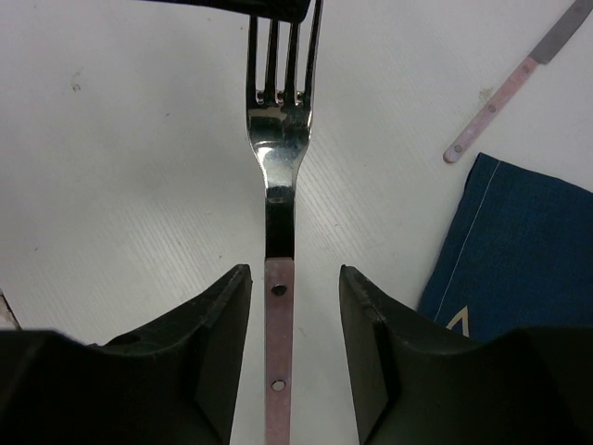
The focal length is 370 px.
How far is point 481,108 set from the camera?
0.309 m

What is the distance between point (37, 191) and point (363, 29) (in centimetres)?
31.3

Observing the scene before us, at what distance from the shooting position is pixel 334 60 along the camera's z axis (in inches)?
12.36

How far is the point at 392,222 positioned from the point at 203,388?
247 millimetres

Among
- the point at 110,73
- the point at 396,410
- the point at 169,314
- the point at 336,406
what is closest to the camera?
the point at 396,410

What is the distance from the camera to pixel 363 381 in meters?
0.098

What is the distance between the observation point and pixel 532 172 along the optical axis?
299 mm

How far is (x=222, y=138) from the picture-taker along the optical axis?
0.309m

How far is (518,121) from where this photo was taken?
0.307 meters

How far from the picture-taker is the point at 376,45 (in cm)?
31.5

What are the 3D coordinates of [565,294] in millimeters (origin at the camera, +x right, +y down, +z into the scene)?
(220, 59, 292)

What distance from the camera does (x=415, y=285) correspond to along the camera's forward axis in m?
0.298

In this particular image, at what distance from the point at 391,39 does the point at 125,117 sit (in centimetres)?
24.0

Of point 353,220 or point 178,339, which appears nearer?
point 178,339

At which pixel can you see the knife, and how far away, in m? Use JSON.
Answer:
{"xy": [505, 97], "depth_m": 0.305}

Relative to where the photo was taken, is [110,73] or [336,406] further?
[110,73]

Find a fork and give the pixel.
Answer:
(280, 158)

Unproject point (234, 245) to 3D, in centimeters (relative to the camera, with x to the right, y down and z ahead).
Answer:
(-4.8, 2.0, 30.2)

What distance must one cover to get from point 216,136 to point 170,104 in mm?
49
